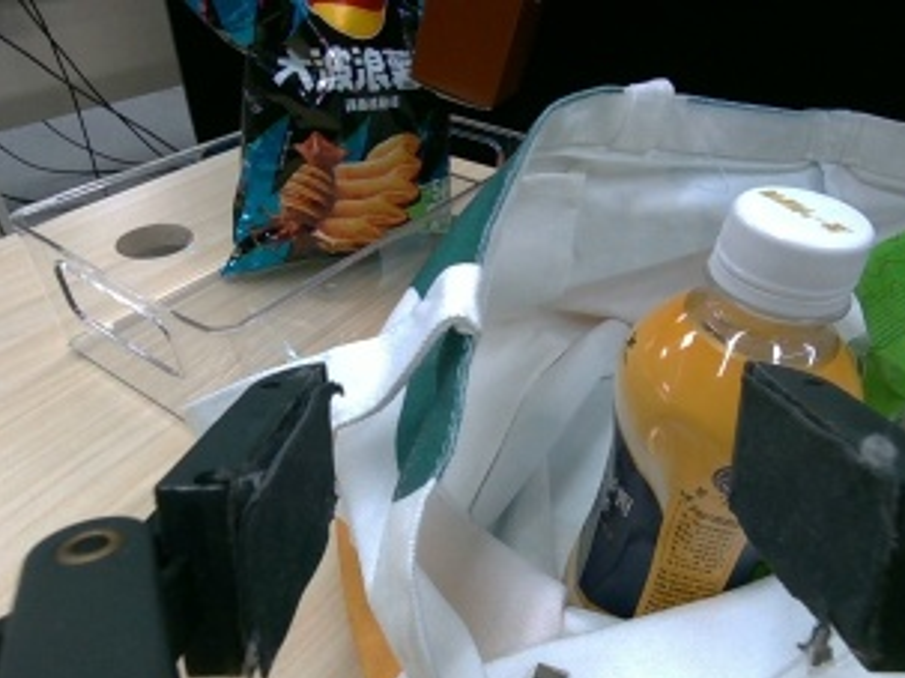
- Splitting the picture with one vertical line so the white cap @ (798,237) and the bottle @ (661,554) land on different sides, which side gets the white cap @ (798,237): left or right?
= right
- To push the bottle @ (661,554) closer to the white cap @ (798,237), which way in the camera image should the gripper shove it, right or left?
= right
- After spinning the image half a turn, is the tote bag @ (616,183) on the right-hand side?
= no
